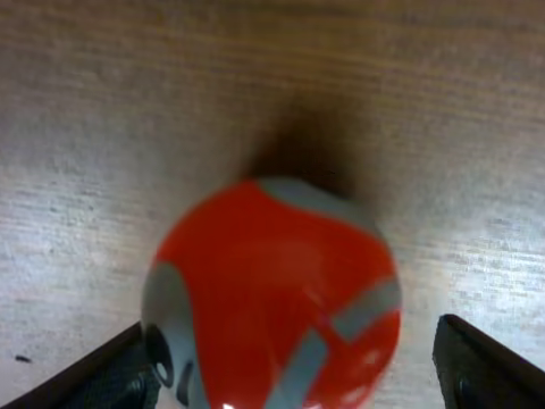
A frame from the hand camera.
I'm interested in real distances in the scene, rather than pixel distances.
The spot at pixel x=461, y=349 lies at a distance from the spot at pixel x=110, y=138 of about 106 mm.
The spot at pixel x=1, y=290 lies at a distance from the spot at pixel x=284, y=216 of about 114 mm.
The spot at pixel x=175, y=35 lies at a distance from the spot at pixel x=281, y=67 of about 28 mm.
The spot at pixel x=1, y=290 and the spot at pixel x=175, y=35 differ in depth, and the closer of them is the spot at pixel x=175, y=35.
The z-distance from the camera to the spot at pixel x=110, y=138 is 108 mm.
